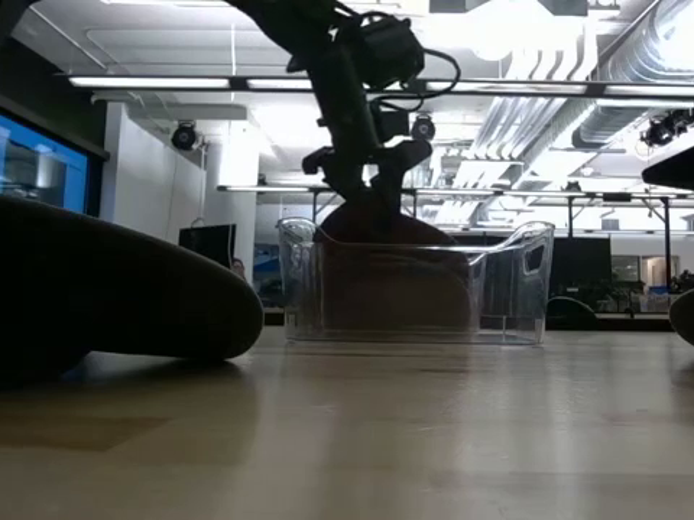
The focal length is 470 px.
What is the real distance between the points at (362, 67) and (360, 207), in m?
0.172
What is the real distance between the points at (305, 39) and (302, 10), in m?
0.034
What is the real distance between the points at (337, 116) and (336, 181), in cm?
9.1
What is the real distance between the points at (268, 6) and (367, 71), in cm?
12.2
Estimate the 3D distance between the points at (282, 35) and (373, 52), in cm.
10.3
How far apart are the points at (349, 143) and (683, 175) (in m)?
0.335
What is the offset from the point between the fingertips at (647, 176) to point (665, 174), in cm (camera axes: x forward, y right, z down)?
-1.0, 1.0, -0.1
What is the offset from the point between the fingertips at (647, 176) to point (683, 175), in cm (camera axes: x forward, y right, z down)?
-1.6, 2.1, 0.2
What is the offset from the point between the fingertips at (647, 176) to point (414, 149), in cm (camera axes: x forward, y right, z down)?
10.7, -19.4, -4.8
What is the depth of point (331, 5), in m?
0.500
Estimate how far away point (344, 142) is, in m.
0.544
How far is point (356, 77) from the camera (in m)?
0.523
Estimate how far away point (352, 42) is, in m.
0.550
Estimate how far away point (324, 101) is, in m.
0.526
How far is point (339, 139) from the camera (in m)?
0.546
